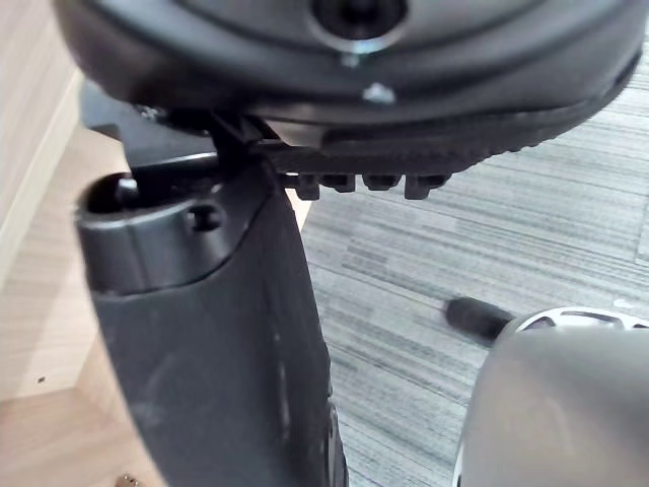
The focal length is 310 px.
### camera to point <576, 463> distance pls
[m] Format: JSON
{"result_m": 0.093}

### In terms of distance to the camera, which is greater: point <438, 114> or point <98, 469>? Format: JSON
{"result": "point <98, 469>"}

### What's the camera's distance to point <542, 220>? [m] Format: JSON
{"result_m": 0.544}

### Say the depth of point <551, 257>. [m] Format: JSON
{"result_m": 0.530}

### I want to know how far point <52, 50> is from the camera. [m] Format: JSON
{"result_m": 0.282}

